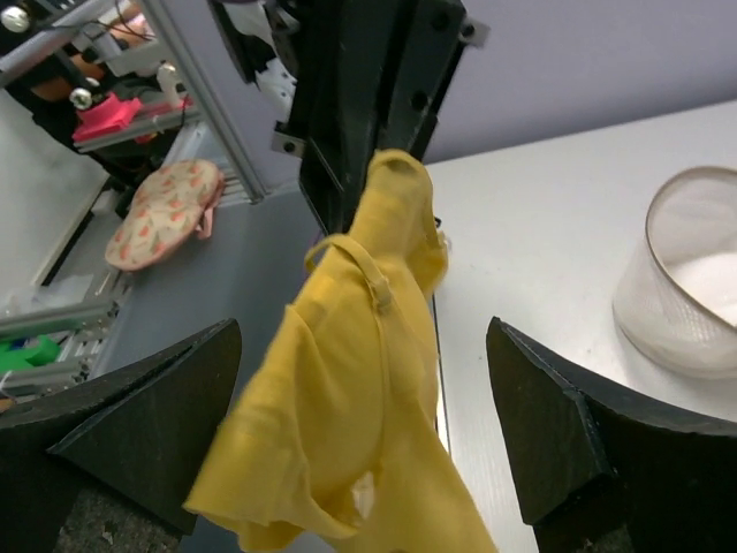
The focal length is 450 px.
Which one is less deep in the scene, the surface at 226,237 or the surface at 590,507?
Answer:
The surface at 590,507.
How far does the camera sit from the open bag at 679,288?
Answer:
38 cm.
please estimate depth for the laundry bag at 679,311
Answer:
39 cm.
